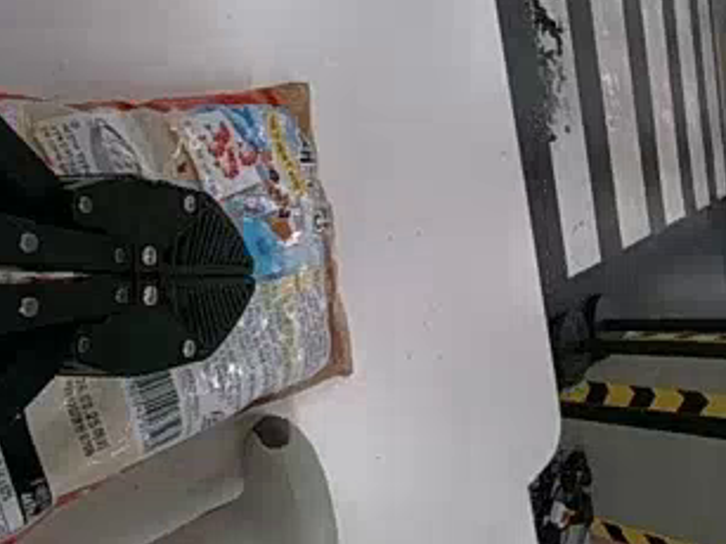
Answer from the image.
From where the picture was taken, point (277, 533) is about 214 mm away.
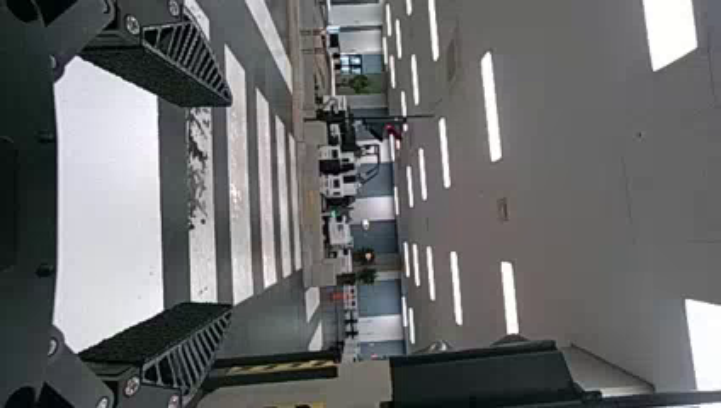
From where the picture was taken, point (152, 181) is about 605 mm away.
